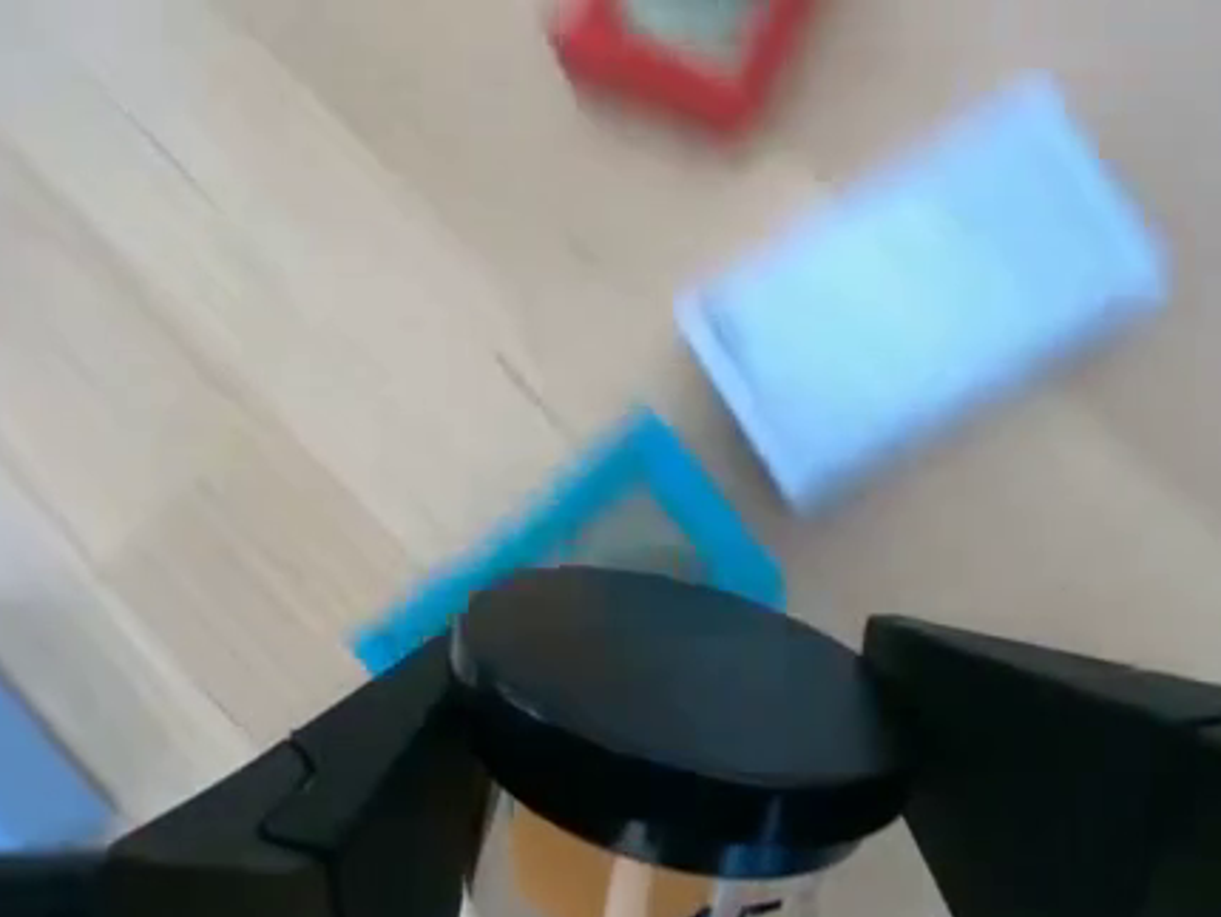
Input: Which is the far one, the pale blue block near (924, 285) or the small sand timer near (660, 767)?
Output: pale blue block
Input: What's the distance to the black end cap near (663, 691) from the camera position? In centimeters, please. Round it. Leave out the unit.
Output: 9
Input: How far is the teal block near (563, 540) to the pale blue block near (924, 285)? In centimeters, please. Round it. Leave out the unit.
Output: 7
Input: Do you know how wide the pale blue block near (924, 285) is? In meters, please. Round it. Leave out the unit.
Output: 0.04
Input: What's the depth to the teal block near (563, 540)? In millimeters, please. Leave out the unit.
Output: 147
